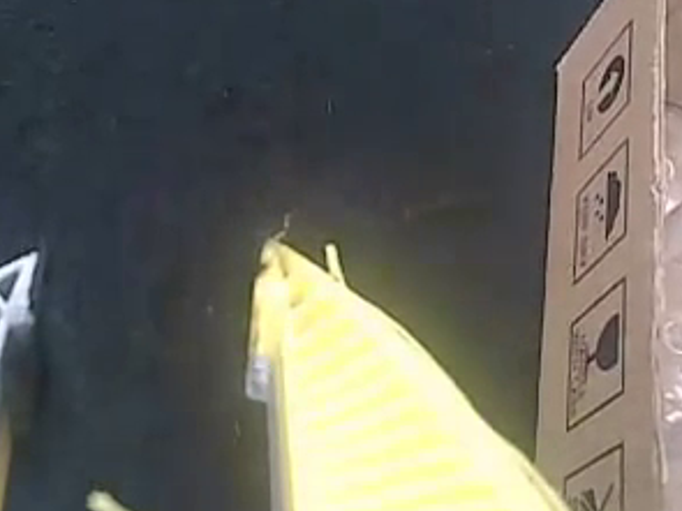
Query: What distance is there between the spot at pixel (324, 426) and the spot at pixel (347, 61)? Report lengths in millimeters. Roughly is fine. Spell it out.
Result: one hundred seventy-nine millimetres
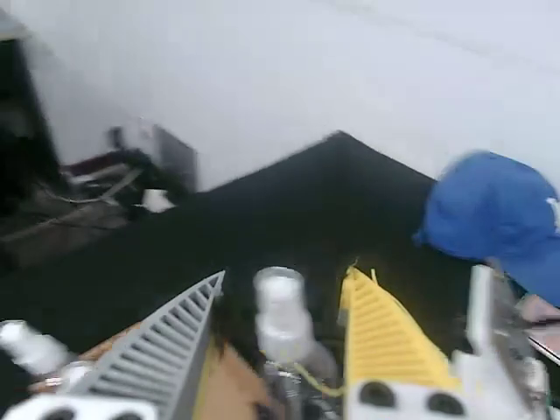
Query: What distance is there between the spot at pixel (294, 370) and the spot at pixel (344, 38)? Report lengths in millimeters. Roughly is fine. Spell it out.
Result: seven hundred eighteen millimetres
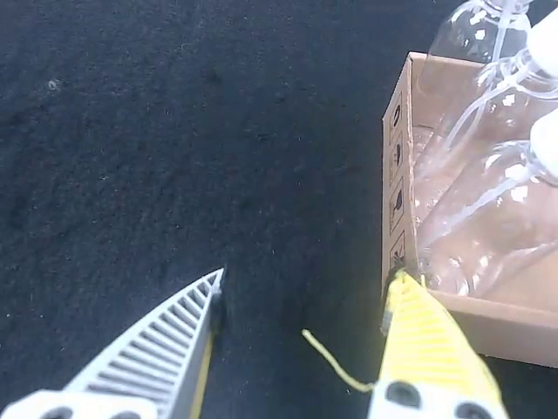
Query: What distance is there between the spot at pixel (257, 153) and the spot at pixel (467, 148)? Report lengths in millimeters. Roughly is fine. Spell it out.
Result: one hundred twenty-five millimetres
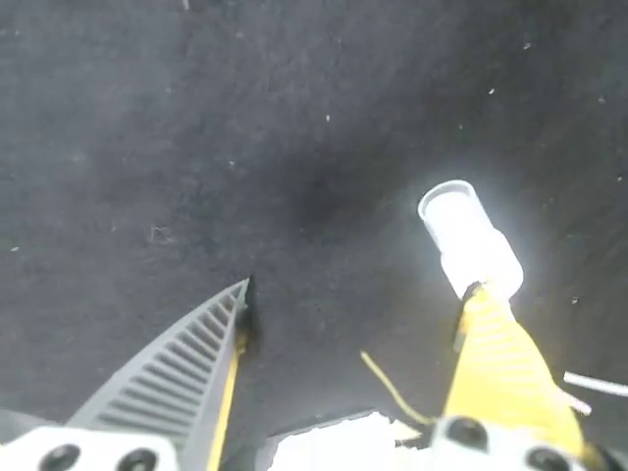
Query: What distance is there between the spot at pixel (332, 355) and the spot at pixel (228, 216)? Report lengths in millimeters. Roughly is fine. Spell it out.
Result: eighty-five millimetres
